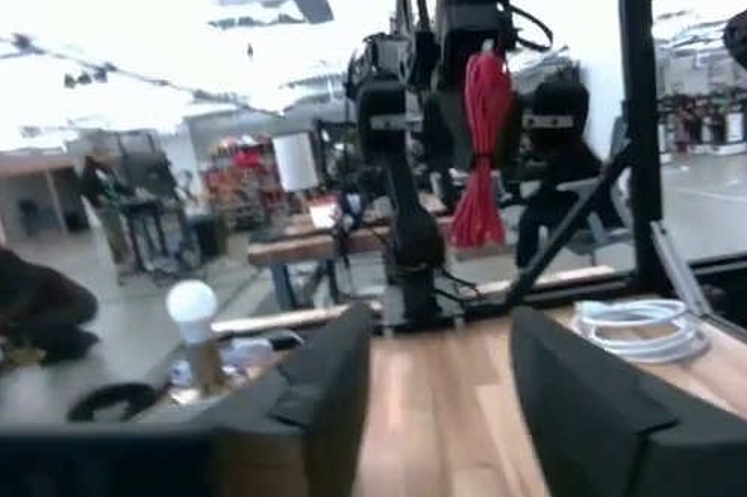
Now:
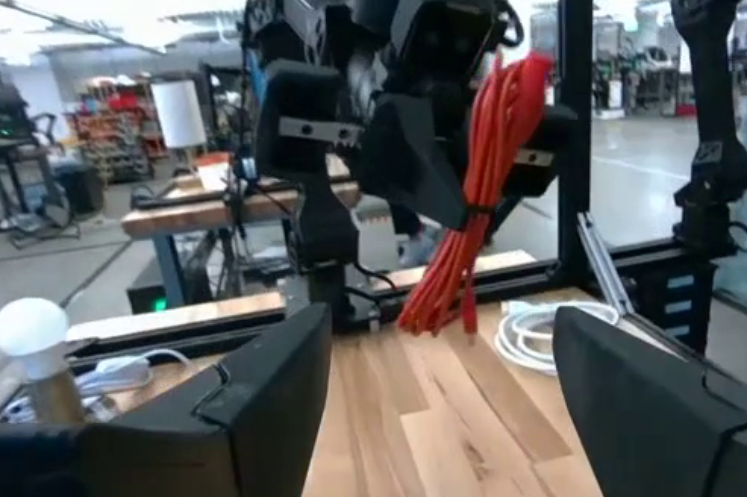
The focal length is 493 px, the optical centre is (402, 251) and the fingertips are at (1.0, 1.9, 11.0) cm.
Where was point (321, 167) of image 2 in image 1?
[400, 152]
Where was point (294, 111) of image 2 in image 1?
[379, 111]
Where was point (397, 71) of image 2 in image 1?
[443, 75]
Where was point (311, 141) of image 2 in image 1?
[392, 131]
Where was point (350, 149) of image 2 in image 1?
[416, 136]
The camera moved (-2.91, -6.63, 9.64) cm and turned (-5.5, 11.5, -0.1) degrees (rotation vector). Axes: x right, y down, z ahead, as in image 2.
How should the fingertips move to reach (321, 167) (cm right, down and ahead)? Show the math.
Match in image 1: (400, 152)
Lens distortion: small
Corrected for the turn = (400, 152) rotated by (5.5, -11.5, 0.1) degrees = (298, 99)
Shift in y = 99 − 167 = -68 px
Pixels from centre = 99 − 251 = -152 px
Depth = (focal length × move down − pixels from centre × move ahead) ÷ shift = (493 × (-6.63) − (-152) × 9.64) ÷ (-68) = (-3268.59 − (-1465.28)) ÷ (-68) = -1803.31 ÷ (-68) = 26.5 cm
Right of the camera = (x − centre x) × depth ÷ focal length = (321 − 402) × 26.5 ÷ 493 = -4.4 cm
Down from the camera = (y − centre y) × depth ÷ focal length = (167 − 251) × 26.5 ÷ 493 = -4.5 cm
Offset = (right, down, depth) − fingertips = (-4.4, -4.5, 26.5) − (1.0, 1.9, 11.0) = (-5.4, -6.4, 15.5) cm
Between the fingers? no
